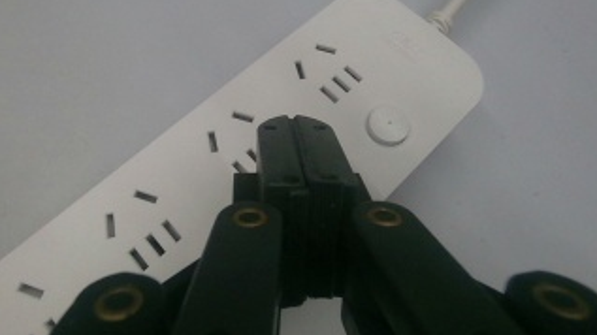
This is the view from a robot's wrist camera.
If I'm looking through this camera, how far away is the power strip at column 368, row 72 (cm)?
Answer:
14.9 cm
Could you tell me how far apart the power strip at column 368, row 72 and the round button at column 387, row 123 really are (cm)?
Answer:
2.1 cm
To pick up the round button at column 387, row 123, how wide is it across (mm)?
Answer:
14 mm
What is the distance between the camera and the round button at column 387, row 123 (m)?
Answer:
0.140 m
